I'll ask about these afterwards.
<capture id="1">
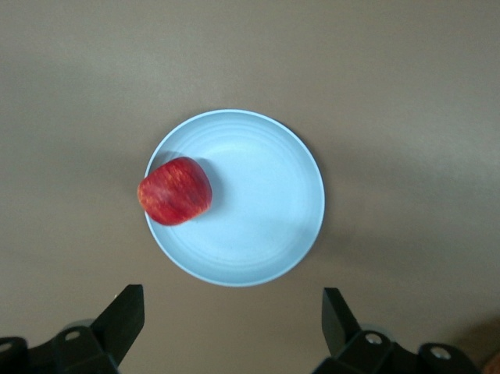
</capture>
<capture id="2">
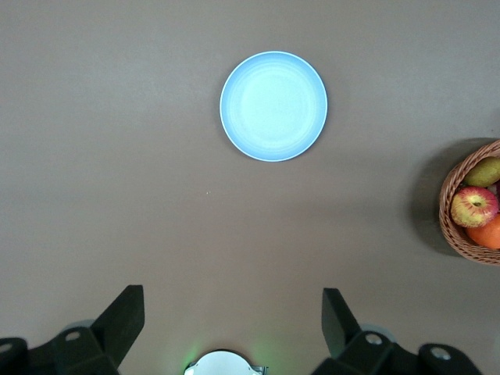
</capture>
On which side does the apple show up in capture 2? Right
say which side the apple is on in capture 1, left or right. Left
